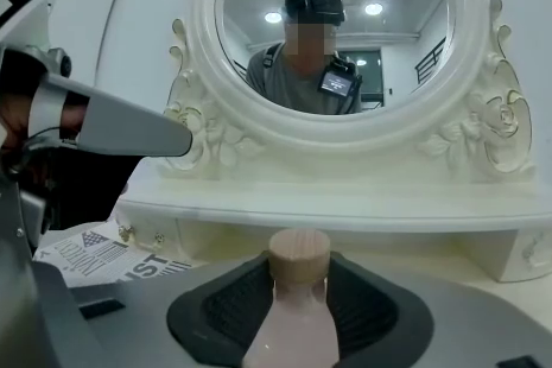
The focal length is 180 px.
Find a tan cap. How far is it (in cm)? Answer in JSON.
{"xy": [298, 253], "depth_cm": 9.2}
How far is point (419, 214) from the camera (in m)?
0.132
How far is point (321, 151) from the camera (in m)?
0.236
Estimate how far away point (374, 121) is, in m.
0.214
